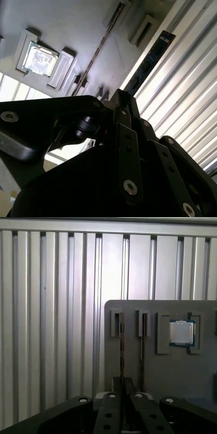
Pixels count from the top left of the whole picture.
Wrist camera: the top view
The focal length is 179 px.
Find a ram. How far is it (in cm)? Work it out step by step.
Position in the image: (151, 59)
Opposite edges: (128, 92), (169, 33)
Size in pixels = √((169 - 128)² + (92 - 33)²) = 72 px
True size ≈ 5.6 cm
Depth = focal length × true size / size in pixels = 179 × 5.6 / 72 = 13.9 cm
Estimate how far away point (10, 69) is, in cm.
23.7
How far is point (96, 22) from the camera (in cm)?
21.1
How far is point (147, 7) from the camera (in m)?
0.203
